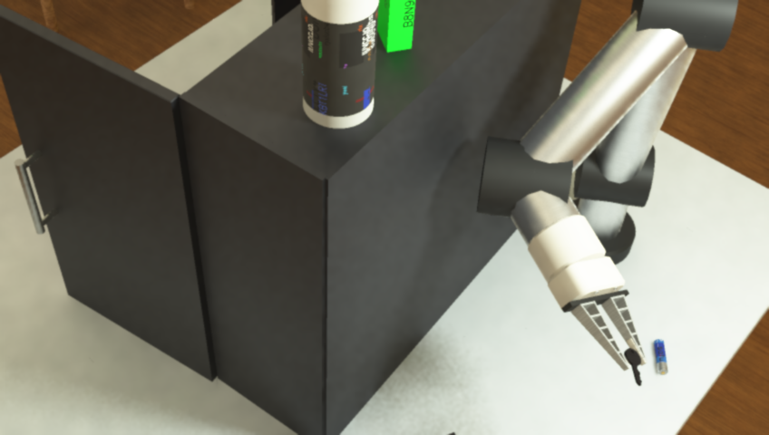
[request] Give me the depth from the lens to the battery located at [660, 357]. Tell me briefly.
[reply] 144 cm from the camera.
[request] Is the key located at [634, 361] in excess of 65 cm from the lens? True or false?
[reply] True.
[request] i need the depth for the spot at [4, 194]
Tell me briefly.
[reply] 159 cm.
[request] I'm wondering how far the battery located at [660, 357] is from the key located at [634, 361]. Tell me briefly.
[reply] The distance is about 36 cm.
